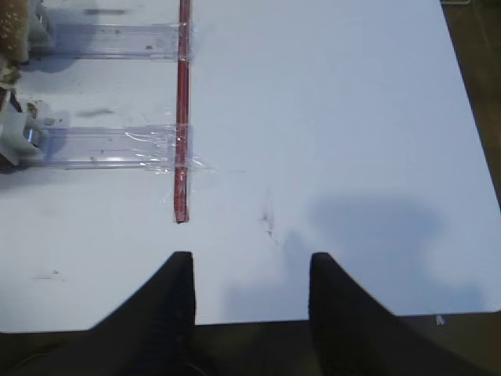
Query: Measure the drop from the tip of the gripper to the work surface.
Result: Approx. 7.0 inches
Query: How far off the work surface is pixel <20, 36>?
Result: Approx. 2.3 inches
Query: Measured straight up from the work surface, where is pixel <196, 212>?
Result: Approx. 0.0 inches
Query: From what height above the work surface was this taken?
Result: Approx. 11.8 inches
